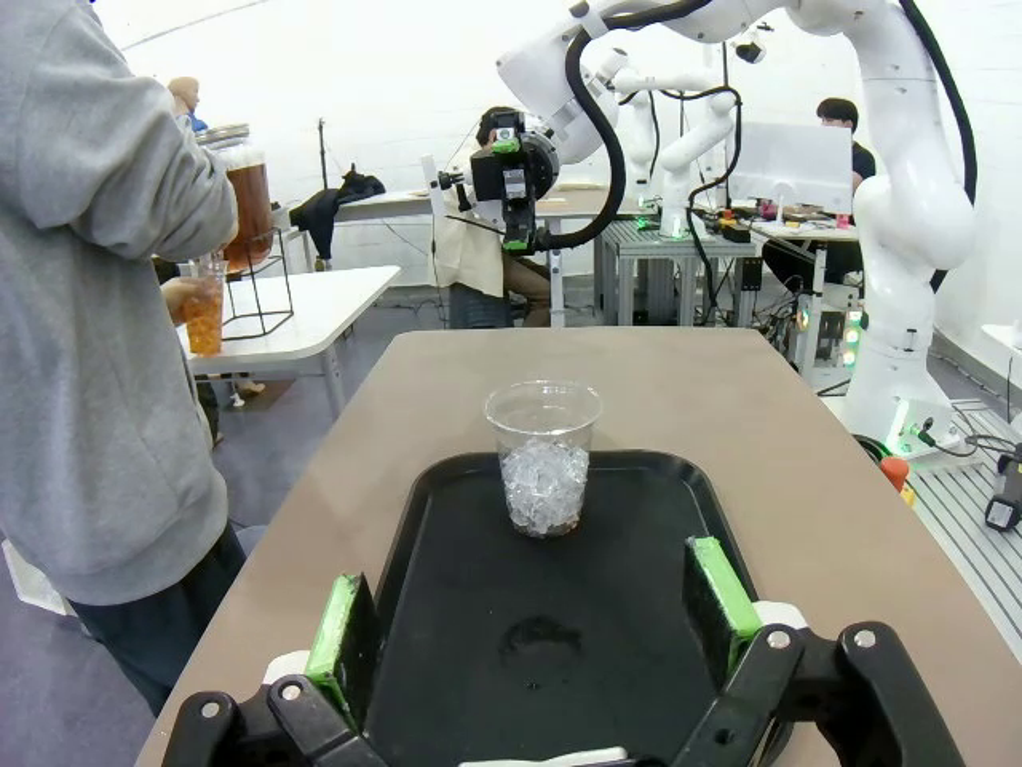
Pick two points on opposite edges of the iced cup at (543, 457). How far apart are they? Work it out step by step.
Real size ~ 12.5 cm
Edge pixels: (543, 381), (543, 536)
Size in the image = 536 - 381 = 155 px
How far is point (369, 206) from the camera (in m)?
3.018
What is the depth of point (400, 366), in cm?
80.9
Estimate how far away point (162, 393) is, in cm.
49.2
